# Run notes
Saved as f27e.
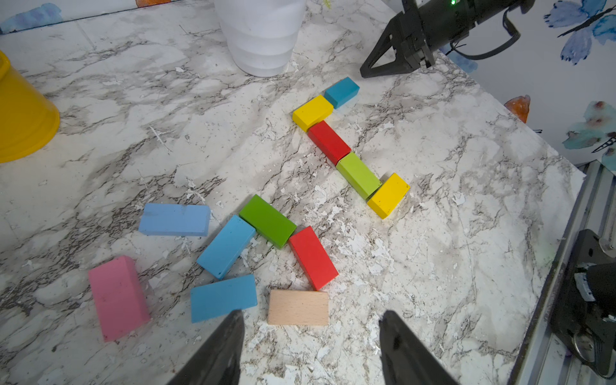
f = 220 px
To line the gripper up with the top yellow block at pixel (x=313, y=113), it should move 0.4 centimetres to the right and 4.6 centimetres up.
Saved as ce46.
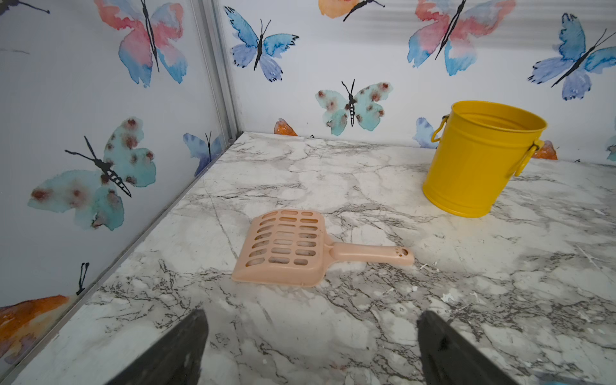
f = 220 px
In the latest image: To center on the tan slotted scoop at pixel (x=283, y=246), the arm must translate left.
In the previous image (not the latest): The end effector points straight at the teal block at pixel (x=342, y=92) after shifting 5.2 centimetres to the right and 7.1 centimetres up.
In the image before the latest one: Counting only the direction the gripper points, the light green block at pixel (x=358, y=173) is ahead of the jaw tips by 21.3 centimetres.
